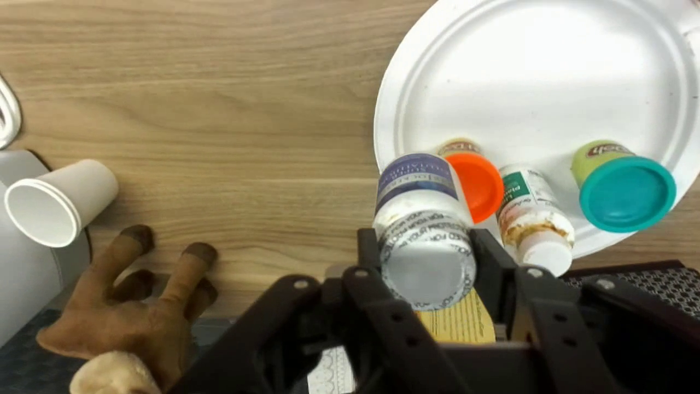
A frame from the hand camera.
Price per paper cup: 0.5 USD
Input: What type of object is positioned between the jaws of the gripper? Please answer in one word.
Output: Bottle
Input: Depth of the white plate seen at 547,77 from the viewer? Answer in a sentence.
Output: The photo places the white plate seen at 547,77 at a depth of 0.273 m.
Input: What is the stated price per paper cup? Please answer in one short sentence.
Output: The stated price is 0.5 USD per paper cup.
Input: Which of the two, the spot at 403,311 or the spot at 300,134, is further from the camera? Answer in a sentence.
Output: Between the spot at 403,311 and the spot at 300,134, the greater distance from the camera belongs to the spot at 300,134.
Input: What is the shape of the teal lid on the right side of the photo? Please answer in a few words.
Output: Round, like a disc
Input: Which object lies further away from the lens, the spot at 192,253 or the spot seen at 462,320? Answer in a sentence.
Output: Between the spot at 192,253 and the spot seen at 462,320, the greater distance from the camera belongs to the spot at 192,253.
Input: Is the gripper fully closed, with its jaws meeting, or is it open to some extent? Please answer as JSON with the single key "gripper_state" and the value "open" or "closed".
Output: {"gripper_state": "open"}
